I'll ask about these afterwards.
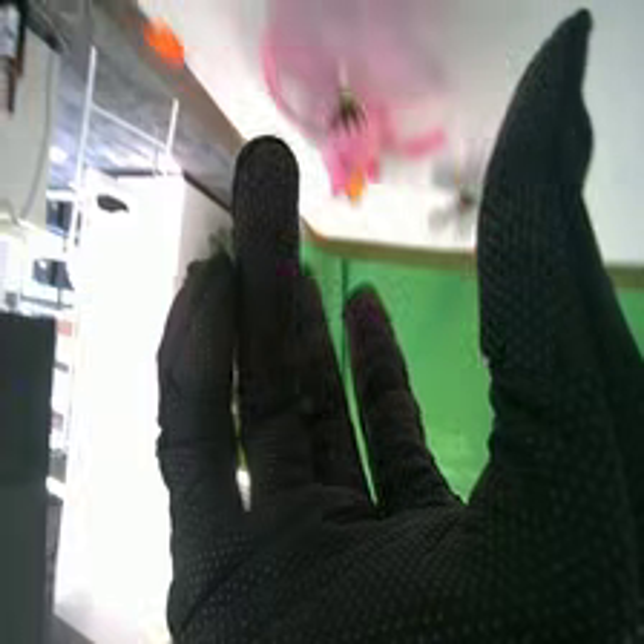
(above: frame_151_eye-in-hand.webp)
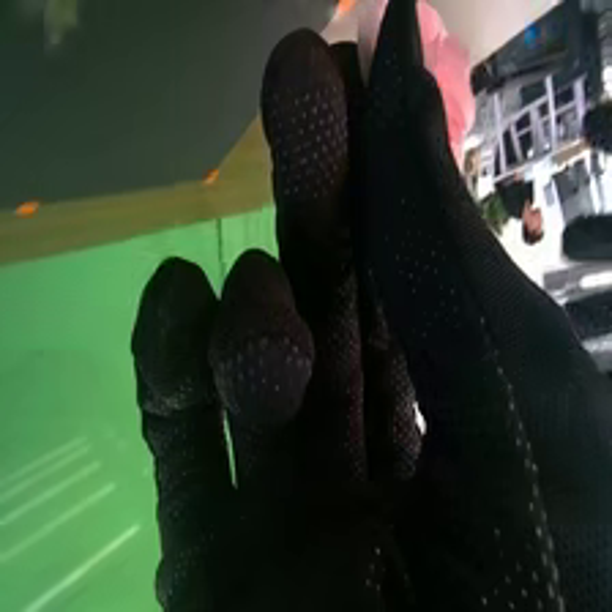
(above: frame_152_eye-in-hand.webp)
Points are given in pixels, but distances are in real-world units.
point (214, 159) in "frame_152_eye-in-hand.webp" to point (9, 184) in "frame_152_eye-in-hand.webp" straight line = 0.5 feet
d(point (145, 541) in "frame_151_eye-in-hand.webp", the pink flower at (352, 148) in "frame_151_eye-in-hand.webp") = 10.6 feet
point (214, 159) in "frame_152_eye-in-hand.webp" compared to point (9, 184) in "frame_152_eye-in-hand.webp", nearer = point (9, 184) in "frame_152_eye-in-hand.webp"
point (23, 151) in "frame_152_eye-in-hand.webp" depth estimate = 0.7 feet
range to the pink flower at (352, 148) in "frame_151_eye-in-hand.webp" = 0.5 feet
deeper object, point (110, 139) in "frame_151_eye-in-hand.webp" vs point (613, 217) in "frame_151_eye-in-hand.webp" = point (110, 139) in "frame_151_eye-in-hand.webp"
